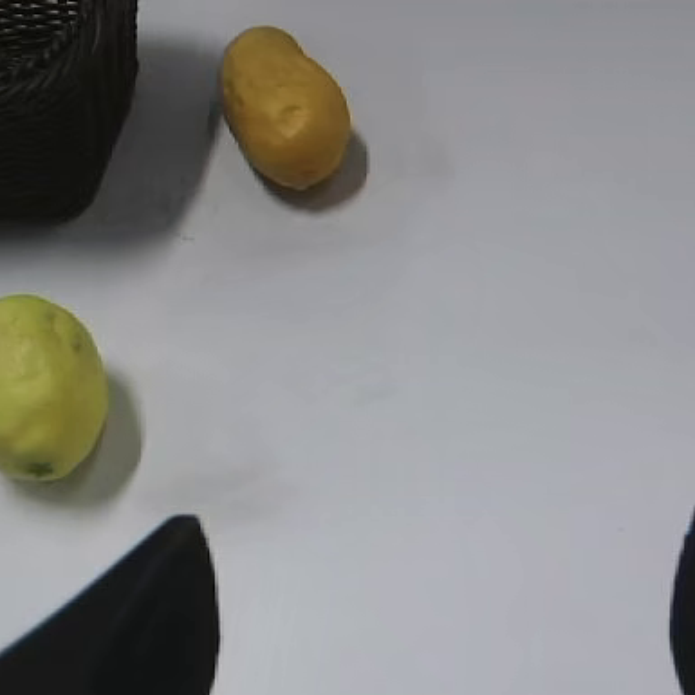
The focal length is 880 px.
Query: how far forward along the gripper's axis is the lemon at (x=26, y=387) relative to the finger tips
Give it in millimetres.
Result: 238 mm
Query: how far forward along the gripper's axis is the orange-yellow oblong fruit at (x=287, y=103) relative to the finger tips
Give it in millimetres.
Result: 405 mm
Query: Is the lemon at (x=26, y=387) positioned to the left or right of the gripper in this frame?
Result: Left
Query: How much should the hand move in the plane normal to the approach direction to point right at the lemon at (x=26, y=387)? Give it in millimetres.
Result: 169 mm left, 72 mm down
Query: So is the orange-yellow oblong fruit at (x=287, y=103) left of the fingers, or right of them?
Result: Left
